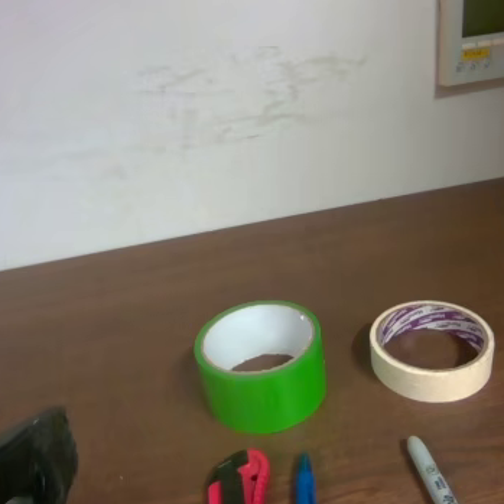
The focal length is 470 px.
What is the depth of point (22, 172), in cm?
54.7
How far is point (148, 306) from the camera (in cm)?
48.1
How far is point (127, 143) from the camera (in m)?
0.56
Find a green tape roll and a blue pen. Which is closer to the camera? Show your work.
Green tape roll: at (262, 402), depth: about 30.6 cm
Blue pen: at (306, 497), depth: about 26.4 cm
Comparison: 26.4 < 30.6
Closer: blue pen
